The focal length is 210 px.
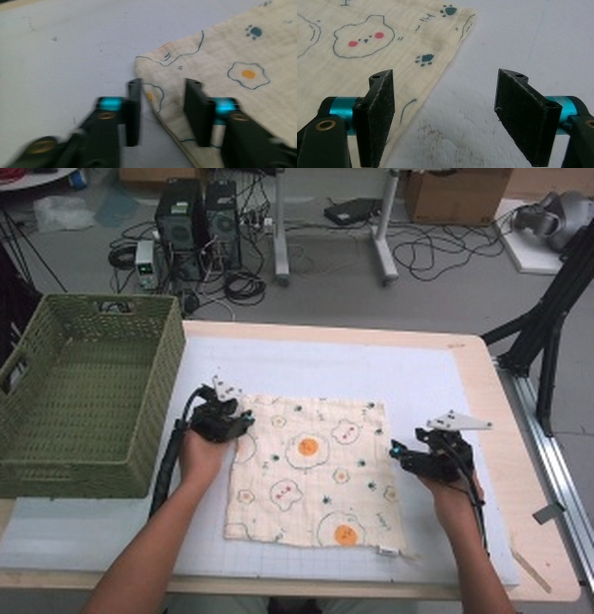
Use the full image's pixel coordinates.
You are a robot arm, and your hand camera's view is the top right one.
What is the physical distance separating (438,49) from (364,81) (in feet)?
0.218

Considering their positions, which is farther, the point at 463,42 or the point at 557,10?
the point at 557,10

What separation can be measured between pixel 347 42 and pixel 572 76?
18.7cm

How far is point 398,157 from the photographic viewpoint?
0.126 meters

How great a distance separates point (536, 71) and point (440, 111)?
8.4 centimetres

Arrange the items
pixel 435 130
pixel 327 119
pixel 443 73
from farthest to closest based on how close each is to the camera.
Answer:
1. pixel 443 73
2. pixel 435 130
3. pixel 327 119

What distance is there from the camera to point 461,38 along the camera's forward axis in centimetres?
18.5

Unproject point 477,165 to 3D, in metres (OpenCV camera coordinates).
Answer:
(0.019, 0.049, 0.128)

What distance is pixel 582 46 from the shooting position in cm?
18.8

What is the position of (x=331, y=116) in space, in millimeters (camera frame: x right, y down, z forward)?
(-39, 12, 68)

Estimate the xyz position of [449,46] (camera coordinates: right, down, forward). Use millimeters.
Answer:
(3, -32, 179)

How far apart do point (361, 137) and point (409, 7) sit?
0.168m

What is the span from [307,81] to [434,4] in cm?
13.7

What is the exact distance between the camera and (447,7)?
0.208m

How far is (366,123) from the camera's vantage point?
0.067 metres

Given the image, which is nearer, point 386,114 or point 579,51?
point 386,114

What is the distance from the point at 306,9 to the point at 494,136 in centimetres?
21.7

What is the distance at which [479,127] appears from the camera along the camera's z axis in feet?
0.462

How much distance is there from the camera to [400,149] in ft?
0.423

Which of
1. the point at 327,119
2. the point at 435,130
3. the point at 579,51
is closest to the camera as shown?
the point at 327,119

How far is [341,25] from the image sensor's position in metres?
0.187

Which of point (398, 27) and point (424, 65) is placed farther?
point (398, 27)

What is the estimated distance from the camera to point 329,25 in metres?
0.185
